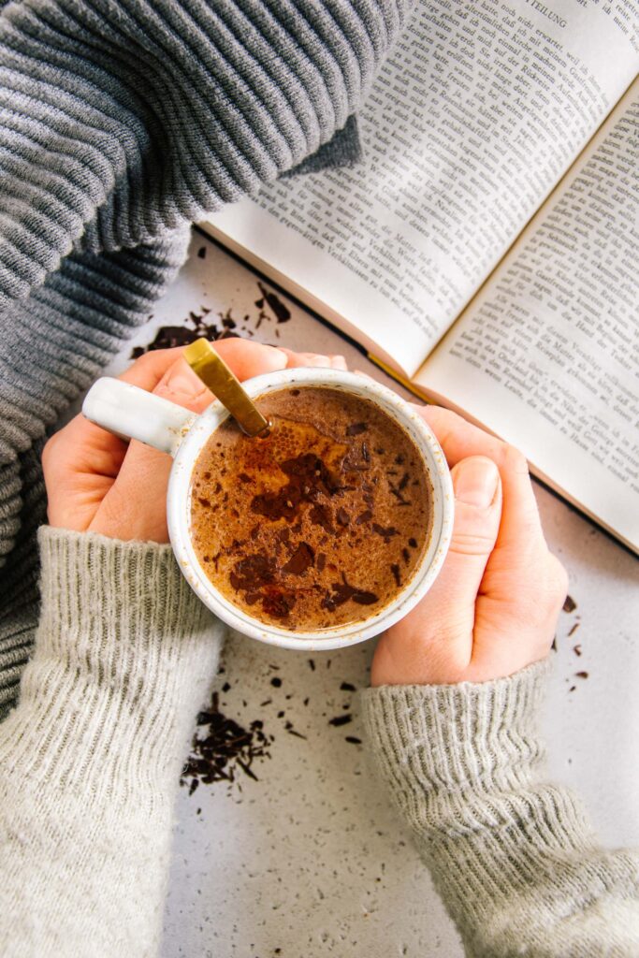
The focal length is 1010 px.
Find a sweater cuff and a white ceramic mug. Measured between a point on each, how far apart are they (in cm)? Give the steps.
Sweater cuff: at (457, 732), depth ≈ 36.1 cm
White ceramic mug: at (189, 445), depth ≈ 31.2 cm
Difference across the image ≈ 13.5 cm
Depth difference = 36.1 − 31.2 = 4.9 cm
Straight-line distance = √(difference across the image² + depth difference²) = √(13.5² + 4.9²) = 14.4 cm
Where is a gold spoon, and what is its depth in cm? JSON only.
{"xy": [225, 386], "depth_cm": 29.9}
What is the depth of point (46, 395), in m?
0.396
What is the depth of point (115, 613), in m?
0.361
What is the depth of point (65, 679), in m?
0.362
